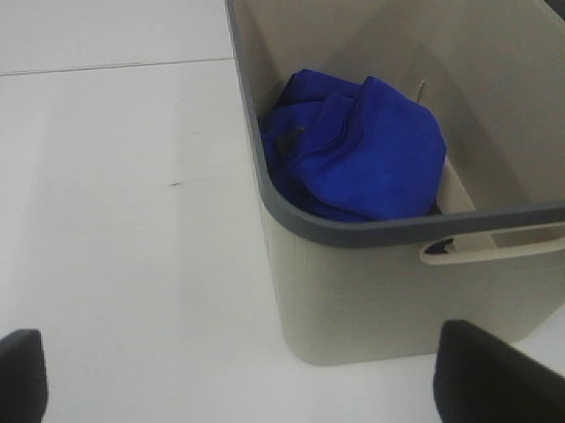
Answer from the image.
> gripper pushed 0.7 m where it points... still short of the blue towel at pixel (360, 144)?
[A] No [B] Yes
A
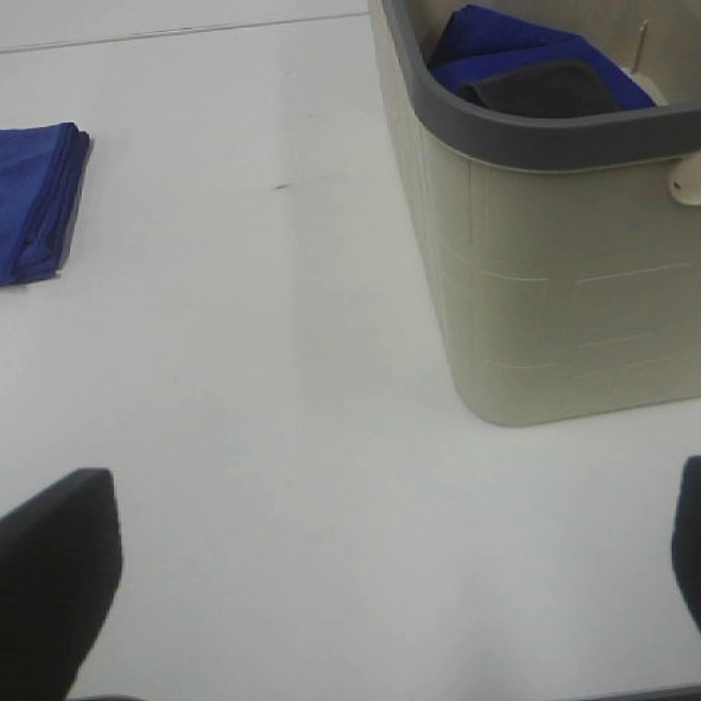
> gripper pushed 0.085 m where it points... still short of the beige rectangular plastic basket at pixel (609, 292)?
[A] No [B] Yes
B
